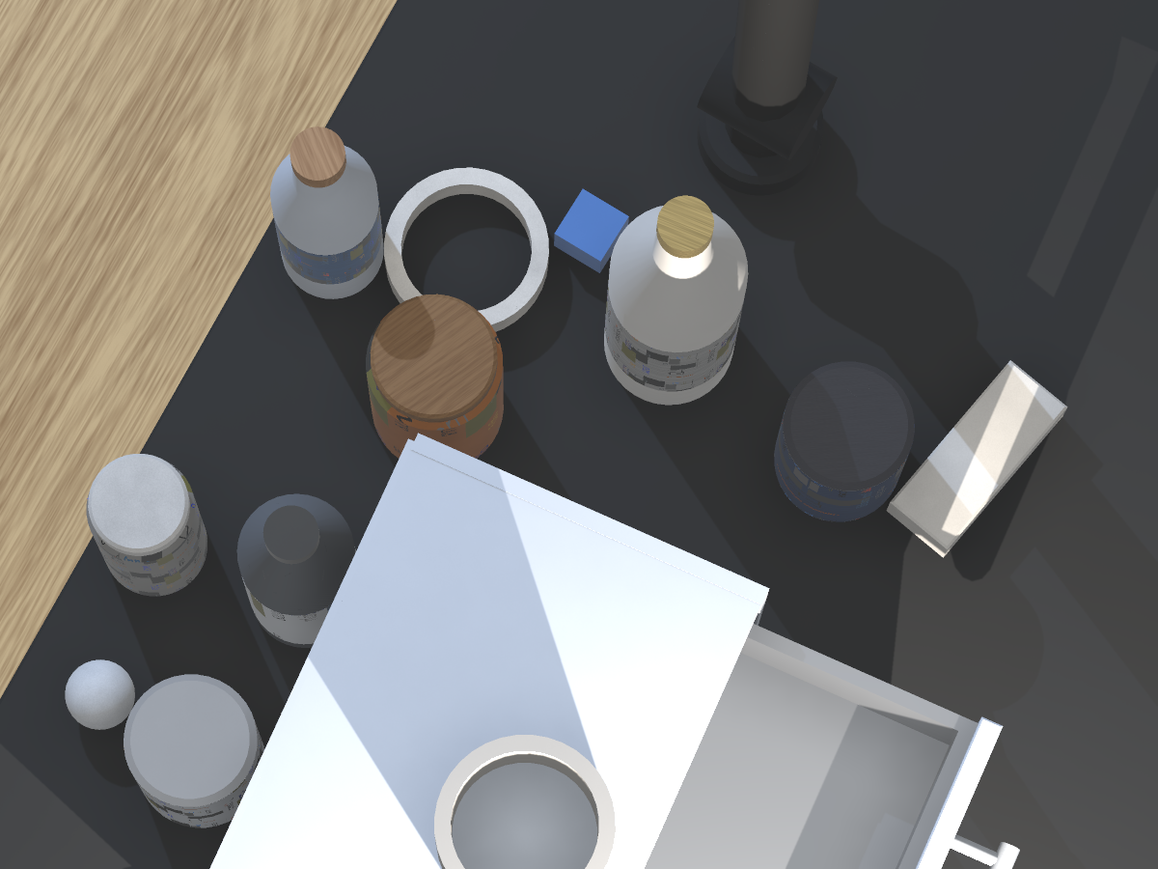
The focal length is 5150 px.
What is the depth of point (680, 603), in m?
2.71
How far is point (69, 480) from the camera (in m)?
3.79
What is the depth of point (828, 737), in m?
2.78
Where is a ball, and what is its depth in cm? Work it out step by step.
Location: (99, 694)
Edge pixels: (75, 670), (124, 719)
Size in the image = √((124 - 75)² + (719 - 670)²) = 69 px
Physical size ≈ 3.9 cm
Distance from the camera = focal length × physical size / size in the image = 5150 × 3.9 / 69 = 291.1 cm
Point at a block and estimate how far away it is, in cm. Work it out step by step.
Location: (977, 459)
Edge pixels: (914, 532), (1039, 384)
Size in the image = √((1039 - 914)² + (532 - 384)²) = 194 px
Physical size ≈ 11.3 cm
Distance from the camera = focal length × physical size / size in the image = 5150 × 11.3 / 194 = 300.0 cm
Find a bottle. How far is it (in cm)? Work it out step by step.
Location: (675, 301)
Edge pixels: (607, 294), (742, 306)
Size in the image = √((742 - 607)² + (306 - 294)²) = 136 px
Physical size ≈ 7.4 cm
Distance from the camera = focal length × physical size / size in the image = 5150 × 7.4 / 136 = 280.2 cm
